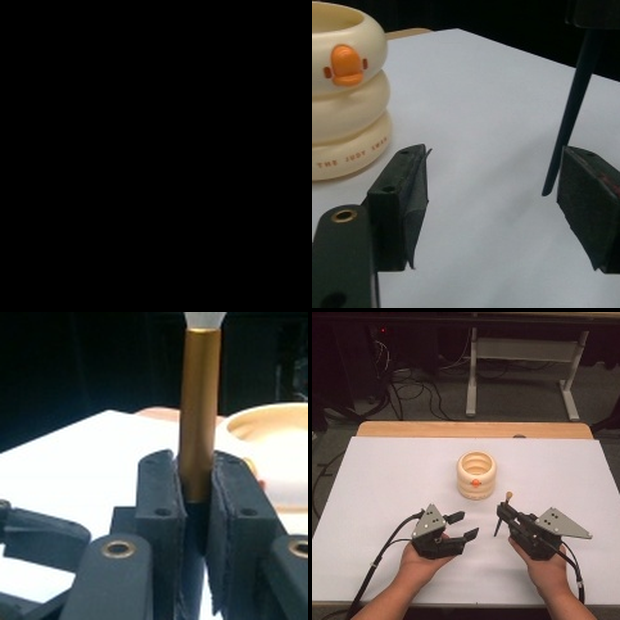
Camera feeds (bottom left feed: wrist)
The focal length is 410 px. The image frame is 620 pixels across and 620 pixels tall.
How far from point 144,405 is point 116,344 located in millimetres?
246

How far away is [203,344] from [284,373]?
1923 mm

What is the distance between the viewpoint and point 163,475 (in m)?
0.096

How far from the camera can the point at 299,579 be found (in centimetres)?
6.2

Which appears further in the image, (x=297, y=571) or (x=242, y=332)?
(x=242, y=332)

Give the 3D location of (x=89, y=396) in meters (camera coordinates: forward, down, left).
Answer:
(1.451, -0.245, 0.225)

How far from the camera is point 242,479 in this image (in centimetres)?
9.3

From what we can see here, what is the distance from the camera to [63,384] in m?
1.361

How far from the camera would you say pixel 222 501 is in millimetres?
85

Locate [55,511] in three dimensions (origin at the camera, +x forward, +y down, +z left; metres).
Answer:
(0.385, 0.043, 0.092)

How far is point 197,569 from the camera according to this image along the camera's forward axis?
0.103 m

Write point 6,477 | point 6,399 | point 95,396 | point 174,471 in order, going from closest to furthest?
point 174,471, point 6,477, point 6,399, point 95,396

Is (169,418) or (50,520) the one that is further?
(169,418)

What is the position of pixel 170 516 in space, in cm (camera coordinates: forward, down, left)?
(7.6, 0.9, -0.3)

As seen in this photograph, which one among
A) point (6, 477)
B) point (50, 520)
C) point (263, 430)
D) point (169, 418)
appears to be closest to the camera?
point (50, 520)

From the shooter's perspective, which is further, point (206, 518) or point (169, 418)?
point (169, 418)

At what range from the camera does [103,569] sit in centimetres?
6.2

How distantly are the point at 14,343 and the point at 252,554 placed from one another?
1262mm

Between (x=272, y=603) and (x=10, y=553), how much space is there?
0.147m

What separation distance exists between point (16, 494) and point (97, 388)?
1085mm

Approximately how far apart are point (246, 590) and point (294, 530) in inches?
5.78

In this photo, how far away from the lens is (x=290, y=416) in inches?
10.89

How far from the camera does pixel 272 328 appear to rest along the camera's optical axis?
63.86 inches
